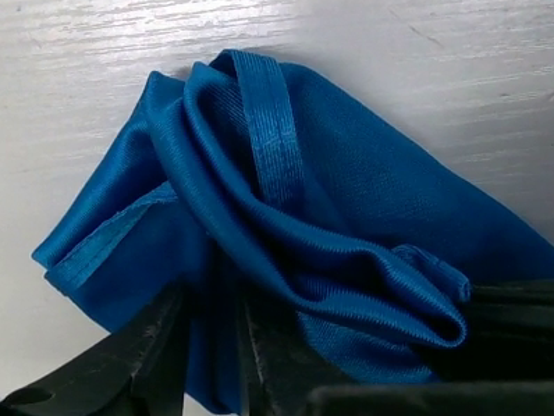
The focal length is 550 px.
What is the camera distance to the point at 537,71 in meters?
0.126

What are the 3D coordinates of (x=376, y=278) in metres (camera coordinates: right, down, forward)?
(0.019, 0.014, 0.106)

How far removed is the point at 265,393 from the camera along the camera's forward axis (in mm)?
78

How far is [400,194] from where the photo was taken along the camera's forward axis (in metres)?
0.120

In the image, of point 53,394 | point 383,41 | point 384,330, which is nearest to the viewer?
point 53,394

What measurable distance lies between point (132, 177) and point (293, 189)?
40mm

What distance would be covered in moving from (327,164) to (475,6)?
0.155 ft

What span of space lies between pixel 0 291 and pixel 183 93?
0.094 meters

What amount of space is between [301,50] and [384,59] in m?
0.019

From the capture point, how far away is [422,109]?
13.1 cm

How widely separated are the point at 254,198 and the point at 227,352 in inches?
1.99

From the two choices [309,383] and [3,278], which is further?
[3,278]

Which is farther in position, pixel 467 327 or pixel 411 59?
pixel 411 59

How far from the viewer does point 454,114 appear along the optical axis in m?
0.131

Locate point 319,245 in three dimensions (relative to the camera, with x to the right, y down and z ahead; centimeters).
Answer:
(0.8, 0.7, 10.4)

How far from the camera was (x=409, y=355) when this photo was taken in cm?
11.8

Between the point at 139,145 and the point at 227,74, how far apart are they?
2.6cm

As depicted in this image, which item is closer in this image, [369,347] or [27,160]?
[369,347]

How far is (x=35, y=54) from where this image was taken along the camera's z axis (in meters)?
0.136

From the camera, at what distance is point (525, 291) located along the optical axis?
10.7 centimetres

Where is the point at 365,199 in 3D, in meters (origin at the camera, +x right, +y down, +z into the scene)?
(0.019, -0.002, 0.121)

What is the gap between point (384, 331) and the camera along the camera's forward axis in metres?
0.105

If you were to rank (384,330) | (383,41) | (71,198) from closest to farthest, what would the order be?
(384,330), (383,41), (71,198)
